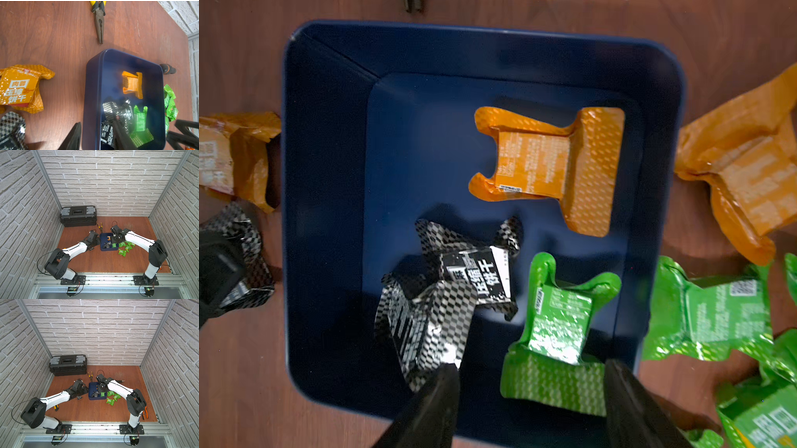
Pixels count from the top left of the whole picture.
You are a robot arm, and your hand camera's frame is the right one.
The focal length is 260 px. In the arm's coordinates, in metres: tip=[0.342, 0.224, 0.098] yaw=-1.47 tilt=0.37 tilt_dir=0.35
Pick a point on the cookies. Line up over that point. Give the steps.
Cookies: pixel (547, 162)
Going straight down, the gripper lands at: (548, 308)
Error right in the picture ≈ -0.001 m
Error up in the picture ≈ 0.081 m
Picture right, in the arm's axes = (cos(yaw), sin(yaw)) = (cos(-1.47), sin(-1.47)) = (0.101, -0.995)
Picture up, in the arm's axes = (-sin(yaw), cos(yaw)) = (0.995, 0.101)
Move = error right × picture right + error up × picture up = -0.001 × (0.101, -0.995) + 0.081 × (0.995, 0.101) = (0.080, 0.009) m
Goal = tip + move = (0.342, 0.224) + (0.080, 0.009) = (0.422, 0.233) m
Distance to move = √(0.080² + 0.009²) = 0.081 m
Already lined up (within 0.02 m)? 0.081 ≥ 0.02, so no
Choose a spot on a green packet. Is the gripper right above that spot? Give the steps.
Green packet: pixel (561, 320)
Going straight down, the gripper lands at: (548, 308)
Error right in the picture ≈ 0.008 m
Error up in the picture ≈ -0.007 m
Picture right, in the arm's axes = (cos(yaw), sin(yaw)) = (cos(-1.47), sin(-1.47)) = (0.101, -0.995)
Picture up, in the arm's axes = (-sin(yaw), cos(yaw)) = (0.995, 0.101)
Move = error right × picture right + error up × picture up = 0.008 × (0.101, -0.995) + (-0.007) × (0.995, 0.101) = (-0.006, -0.009) m
Goal = tip + move = (0.342, 0.224) + (-0.006, -0.009) = (0.336, 0.215) m
Distance to move = √((-0.006)² + (-0.009)²) = 0.011 m
Lined up (within 0.02 m)? 0.011 < 0.02, so yes
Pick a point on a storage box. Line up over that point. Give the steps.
Storage box: pixel (325, 203)
Going straight down, the gripper lands at: (548, 308)
Error right in the picture ≈ -0.135 m
Error up in the picture ≈ 0.058 m
Picture right, in the arm's axes = (cos(yaw), sin(yaw)) = (cos(-1.47), sin(-1.47)) = (0.101, -0.995)
Picture up, in the arm's axes = (-sin(yaw), cos(yaw)) = (0.995, 0.101)
Move = error right × picture right + error up × picture up = -0.135 × (0.101, -0.995) + 0.058 × (0.995, 0.101) = (0.044, 0.140) m
Goal = tip + move = (0.342, 0.224) + (0.044, 0.140) = (0.386, 0.364) m
Distance to move = √(0.044² + 0.140²) = 0.147 m
Already lined up (within 0.02 m)? 0.147 ≥ 0.02, so no
